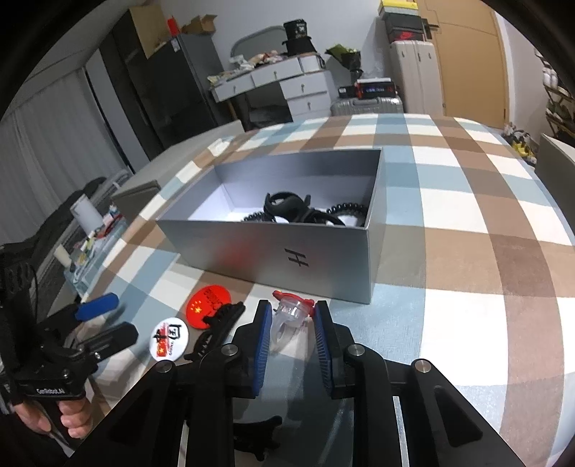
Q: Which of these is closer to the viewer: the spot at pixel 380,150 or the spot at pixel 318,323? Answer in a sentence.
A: Comparing the spot at pixel 380,150 with the spot at pixel 318,323, the nearer to the camera is the spot at pixel 318,323.
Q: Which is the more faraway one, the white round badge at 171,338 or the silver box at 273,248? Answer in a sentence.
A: Comparing the white round badge at 171,338 with the silver box at 273,248, the object at greater depth is the white round badge.
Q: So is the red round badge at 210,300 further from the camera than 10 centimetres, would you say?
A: yes
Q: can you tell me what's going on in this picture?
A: a robot gripper's black fingers are reaching over a checked tablecloth with an open box and some small items on it, in a cluttered room.
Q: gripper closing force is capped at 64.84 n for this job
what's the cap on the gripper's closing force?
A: 64.84 n
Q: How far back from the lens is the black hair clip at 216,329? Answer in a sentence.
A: From the lens, the black hair clip at 216,329 is about 13.5 centimetres away.
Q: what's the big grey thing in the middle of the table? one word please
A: box
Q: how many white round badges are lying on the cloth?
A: there is one white round badge.
